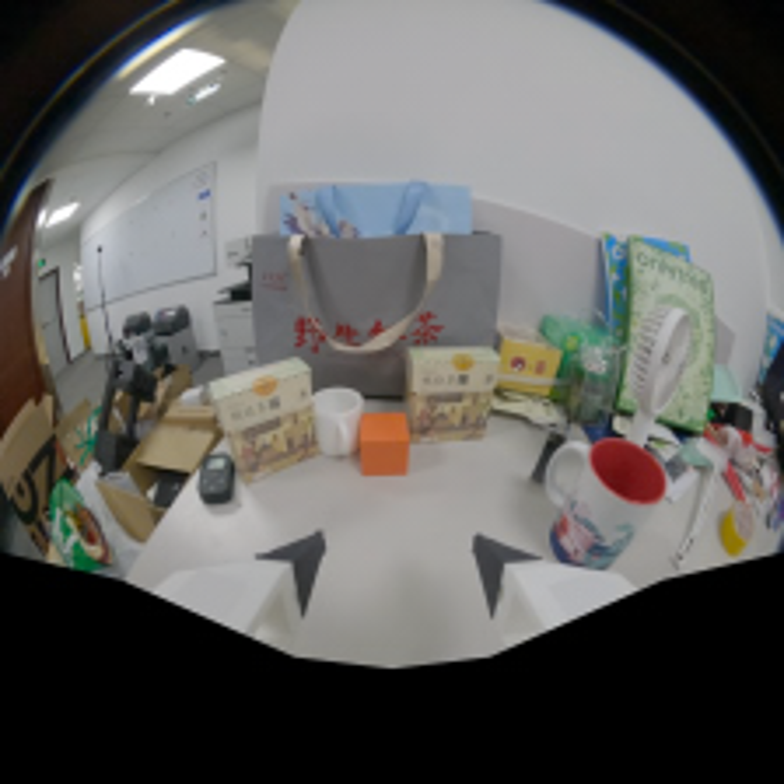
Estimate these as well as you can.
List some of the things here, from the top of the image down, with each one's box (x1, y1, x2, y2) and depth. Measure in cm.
- light blue gift bag: [280, 182, 472, 238], 35.5 cm
- gray paper bag: [252, 234, 500, 396], 33.4 cm
- green snack bag: [539, 315, 609, 402], 38.8 cm
- yellow box: [497, 326, 564, 396], 39.9 cm
- cardboard box: [406, 346, 500, 444], 32.8 cm
- cardboard box: [210, 357, 318, 483], 28.1 cm
- small white mug: [312, 388, 364, 455], 30.9 cm
- cardboard box: [98, 406, 220, 542], 121.8 cm
- orange cube: [360, 413, 410, 476], 29.9 cm
- white mug with red interior: [546, 438, 668, 570], 21.2 cm

